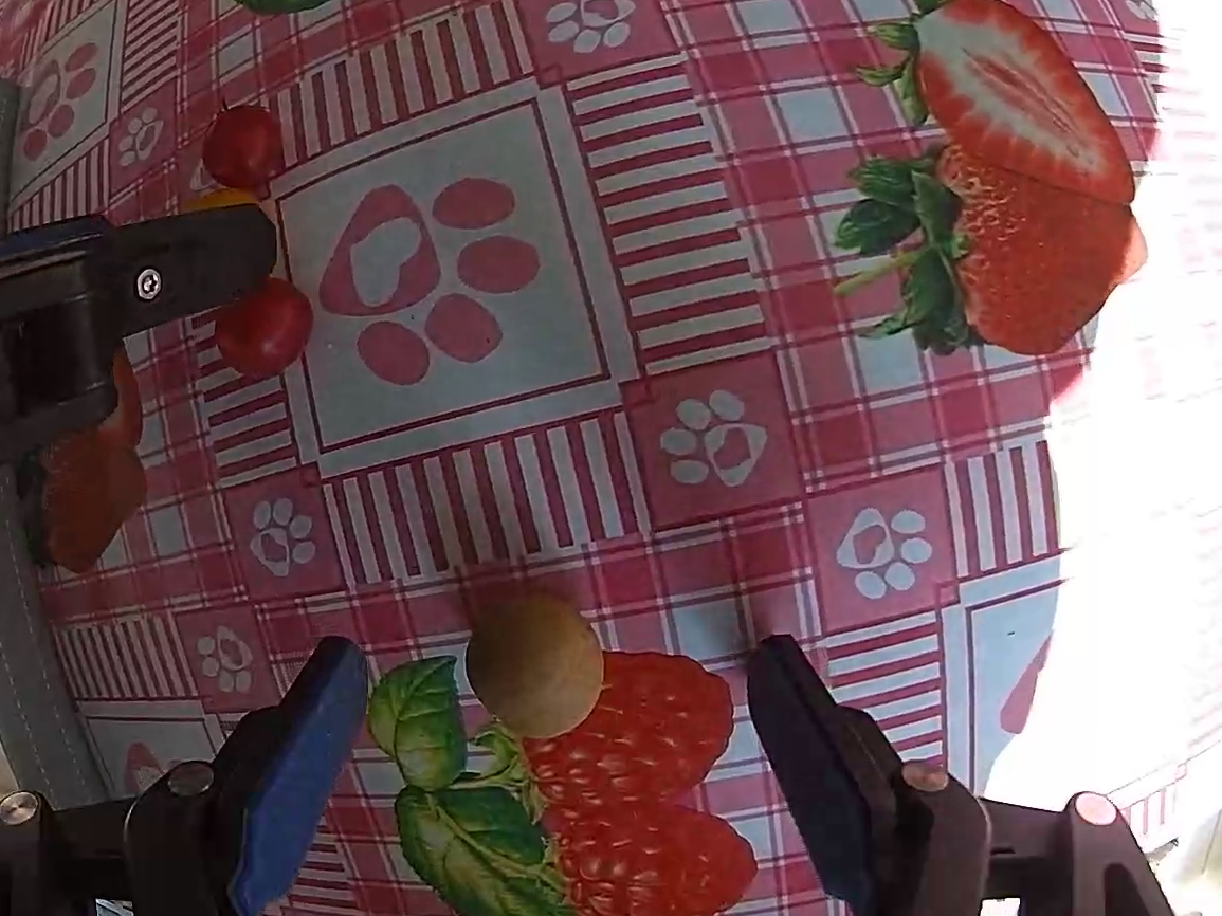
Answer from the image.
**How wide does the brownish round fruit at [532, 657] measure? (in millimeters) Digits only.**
24

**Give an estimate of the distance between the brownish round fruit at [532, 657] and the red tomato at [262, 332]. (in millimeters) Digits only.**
83

